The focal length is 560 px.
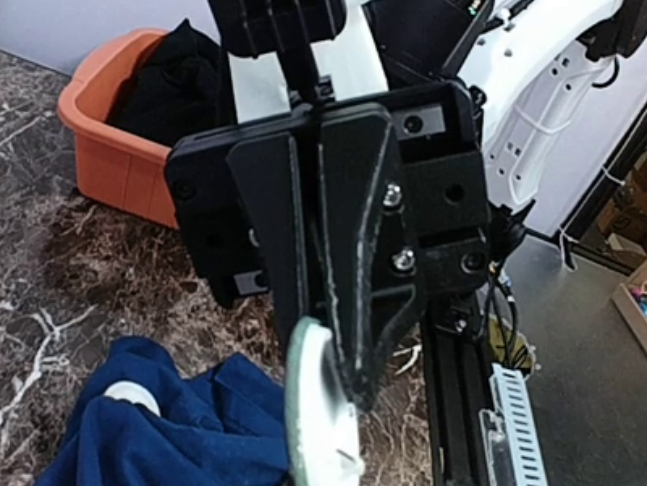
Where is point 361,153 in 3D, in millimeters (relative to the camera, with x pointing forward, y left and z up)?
(142, -10, 23)

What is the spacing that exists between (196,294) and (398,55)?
13.29 inches

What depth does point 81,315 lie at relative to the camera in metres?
0.426

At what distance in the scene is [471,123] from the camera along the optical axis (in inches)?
6.67

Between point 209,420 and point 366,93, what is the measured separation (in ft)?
0.846

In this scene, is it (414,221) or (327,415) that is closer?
(327,415)

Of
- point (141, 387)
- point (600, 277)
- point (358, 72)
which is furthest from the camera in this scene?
point (600, 277)

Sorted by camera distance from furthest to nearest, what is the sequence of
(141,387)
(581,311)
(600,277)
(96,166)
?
(600,277), (581,311), (96,166), (141,387)

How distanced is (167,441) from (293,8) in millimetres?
249

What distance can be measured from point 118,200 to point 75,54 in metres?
0.378

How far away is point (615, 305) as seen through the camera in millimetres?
795

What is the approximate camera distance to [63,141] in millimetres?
580

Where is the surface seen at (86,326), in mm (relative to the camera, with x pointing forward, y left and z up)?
(421, 192, -69)

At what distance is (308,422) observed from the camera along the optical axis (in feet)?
0.289

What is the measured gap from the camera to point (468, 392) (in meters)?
0.530

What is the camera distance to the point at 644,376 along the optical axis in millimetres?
670

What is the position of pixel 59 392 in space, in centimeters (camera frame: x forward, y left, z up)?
(36.6, 19.3, -11.0)

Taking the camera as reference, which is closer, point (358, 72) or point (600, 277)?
point (358, 72)

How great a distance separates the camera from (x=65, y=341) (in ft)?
1.317

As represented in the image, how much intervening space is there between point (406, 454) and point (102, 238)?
0.337 meters

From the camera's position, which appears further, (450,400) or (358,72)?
(450,400)

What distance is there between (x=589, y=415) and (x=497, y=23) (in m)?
0.467

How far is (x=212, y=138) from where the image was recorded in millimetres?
171
